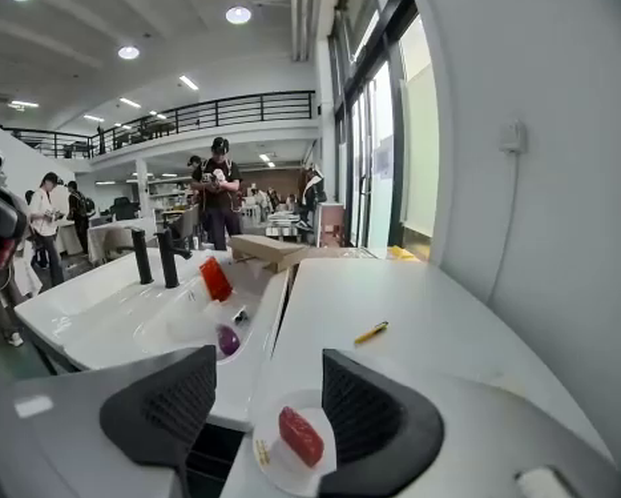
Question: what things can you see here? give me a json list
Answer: ["sink", "black faucets", "small plate", "red item on the plate", "yellow pen", "purple object", "orange-red object", "cardboard", "people", "railing", "ceiling lights", "gripper jaws"]

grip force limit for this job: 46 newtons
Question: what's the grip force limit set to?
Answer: it's set to 46 newtons.

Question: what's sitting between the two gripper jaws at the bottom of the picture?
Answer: it's a small white plate with a reddish item on it.

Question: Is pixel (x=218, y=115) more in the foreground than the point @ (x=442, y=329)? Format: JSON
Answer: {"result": false}

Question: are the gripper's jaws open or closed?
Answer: the jaws are open.

